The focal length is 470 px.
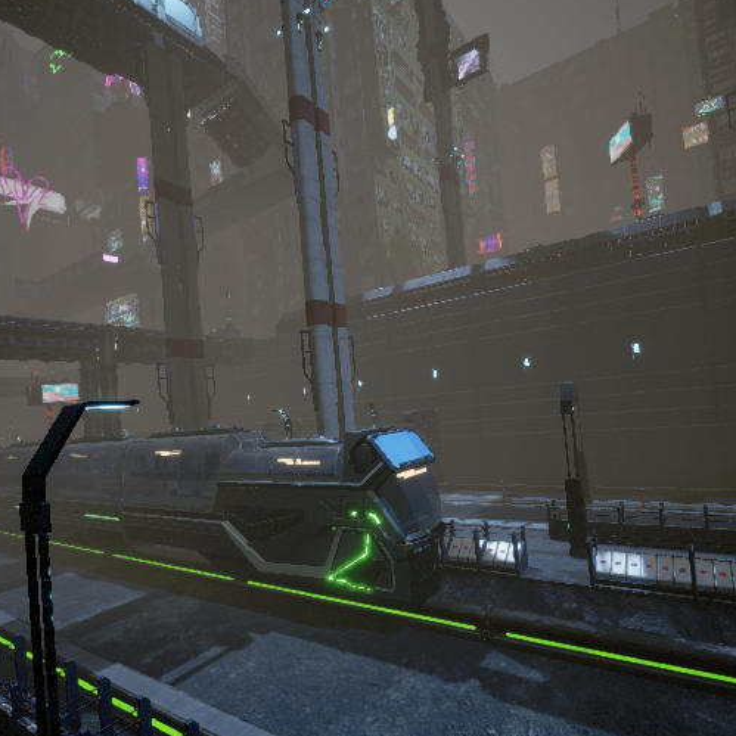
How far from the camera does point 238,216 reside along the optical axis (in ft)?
162

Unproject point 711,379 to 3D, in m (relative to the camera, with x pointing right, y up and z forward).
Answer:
(16.72, -0.64, 23.26)

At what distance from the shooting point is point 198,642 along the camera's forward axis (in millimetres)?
13495

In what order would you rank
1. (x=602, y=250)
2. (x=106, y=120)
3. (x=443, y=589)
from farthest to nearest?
1. (x=106, y=120)
2. (x=602, y=250)
3. (x=443, y=589)

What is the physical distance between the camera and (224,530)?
1635cm

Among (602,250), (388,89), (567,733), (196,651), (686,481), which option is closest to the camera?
(567,733)

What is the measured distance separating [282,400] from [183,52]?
82.1ft

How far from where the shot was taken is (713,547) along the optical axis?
14.4 metres

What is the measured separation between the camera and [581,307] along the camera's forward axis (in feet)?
87.3

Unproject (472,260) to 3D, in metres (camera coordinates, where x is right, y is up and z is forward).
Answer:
(15.02, 15.31, 69.23)

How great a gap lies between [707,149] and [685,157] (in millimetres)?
12321

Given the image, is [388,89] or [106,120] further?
[106,120]

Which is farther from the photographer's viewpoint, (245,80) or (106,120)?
(106,120)

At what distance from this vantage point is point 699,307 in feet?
77.5

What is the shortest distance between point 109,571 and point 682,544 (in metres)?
23.1

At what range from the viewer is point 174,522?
1801 centimetres

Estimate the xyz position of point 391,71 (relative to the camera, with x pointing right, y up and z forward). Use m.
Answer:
(2.56, 32.86, 54.53)

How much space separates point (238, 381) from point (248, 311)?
16.0 metres

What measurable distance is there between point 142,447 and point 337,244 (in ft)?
42.8

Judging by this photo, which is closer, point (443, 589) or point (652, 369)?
point (443, 589)

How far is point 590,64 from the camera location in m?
82.4

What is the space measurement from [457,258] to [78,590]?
96.2ft

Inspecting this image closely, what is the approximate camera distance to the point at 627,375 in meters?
25.3
